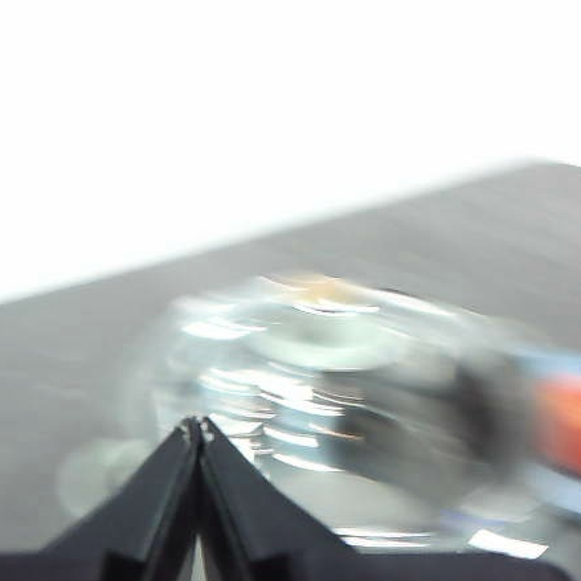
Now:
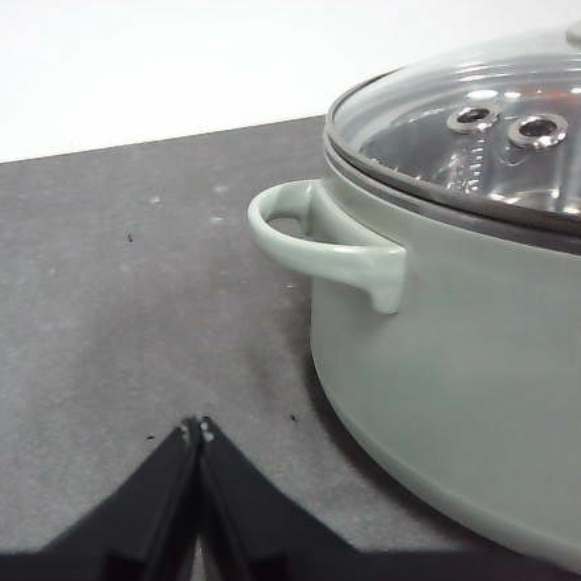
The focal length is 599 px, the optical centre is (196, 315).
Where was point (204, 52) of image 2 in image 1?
[26, 218]
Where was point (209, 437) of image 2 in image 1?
on the gripper
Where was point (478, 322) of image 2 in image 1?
hidden
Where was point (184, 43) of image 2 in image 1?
[7, 213]
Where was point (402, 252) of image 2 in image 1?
hidden
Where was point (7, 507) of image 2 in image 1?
out of view
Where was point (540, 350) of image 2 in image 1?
hidden
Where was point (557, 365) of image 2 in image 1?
out of view
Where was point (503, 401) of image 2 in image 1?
out of view
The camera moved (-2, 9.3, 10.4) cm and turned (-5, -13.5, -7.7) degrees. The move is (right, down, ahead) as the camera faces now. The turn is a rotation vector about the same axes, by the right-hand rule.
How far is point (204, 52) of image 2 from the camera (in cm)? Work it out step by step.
In image 1: (26, 218)
Lens distortion: small
Corrected for the turn = (26, 218) rotated by (5, 13.5, 7.7) degrees = (187, 155)
Shift in y = 155 − 52 = 103 px
Pixels from centre = 155 − 315 = -160 px
Depth = (focal length × move down − pixels from centre × move ahead) ÷ shift = (599 × 9.3 − (-160) × 10.4) ÷ 103 = (5570.7 − (-1664)) ÷ 103 = 7234.7 ÷ 103 = 70.2 cm
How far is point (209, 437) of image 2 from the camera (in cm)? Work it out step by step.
In image 1: it moves with the camera, so can't triangulate
Estimated depth ≈ 11.9 cm
